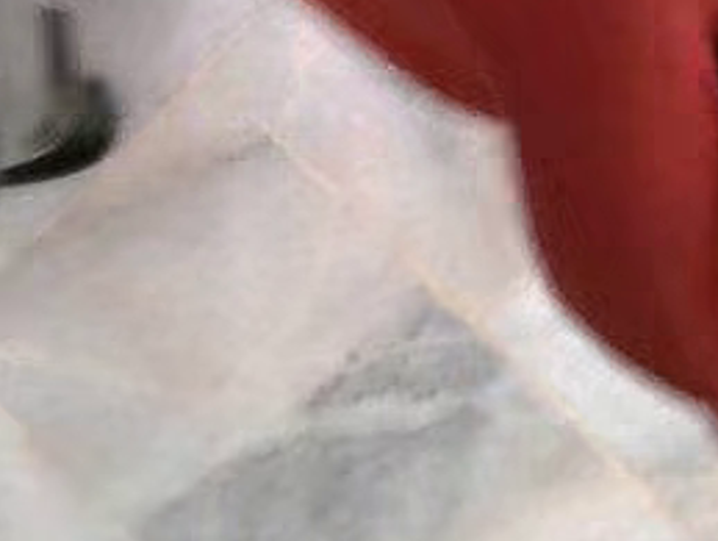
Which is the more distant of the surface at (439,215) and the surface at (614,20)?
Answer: surface at (439,215)
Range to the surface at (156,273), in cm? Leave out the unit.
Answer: 69.1
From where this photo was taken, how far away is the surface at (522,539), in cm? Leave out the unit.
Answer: 73.8
